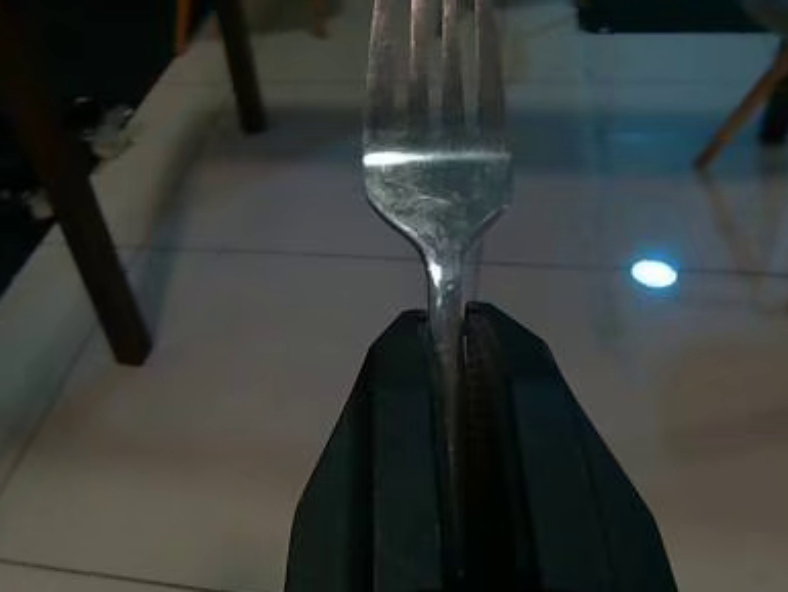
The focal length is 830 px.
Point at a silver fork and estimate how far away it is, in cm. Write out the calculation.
Location: (436, 156)
Edges: (365, 175), (510, 175)
Size in pixels = 510 − 365 = 145 px
Physical size ≈ 2.1 cm
Depth = focal length × physical size ÷ size in pixels = 830 × 2.1 ÷ 145 = 12.0 cm
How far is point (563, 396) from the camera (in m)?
0.08
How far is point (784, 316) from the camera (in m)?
1.08
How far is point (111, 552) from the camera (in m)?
0.91
